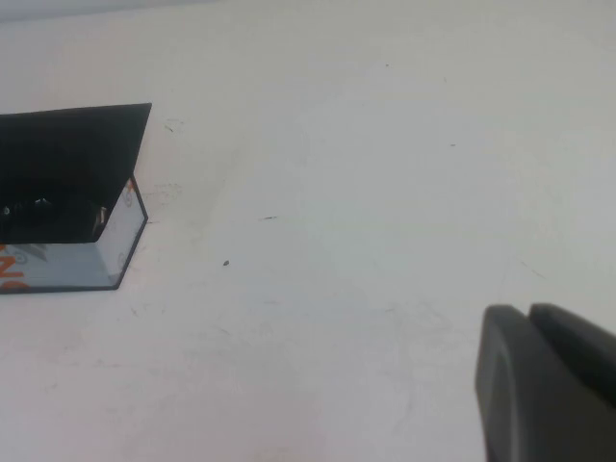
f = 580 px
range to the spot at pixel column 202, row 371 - 31cm.
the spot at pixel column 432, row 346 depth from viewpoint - 31cm.
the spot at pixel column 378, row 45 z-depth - 61cm.
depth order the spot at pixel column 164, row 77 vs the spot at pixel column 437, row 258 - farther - The spot at pixel column 164, row 77.
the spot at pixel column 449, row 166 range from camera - 43cm.
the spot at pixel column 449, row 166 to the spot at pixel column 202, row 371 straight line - 23cm.
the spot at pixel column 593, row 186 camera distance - 39cm.
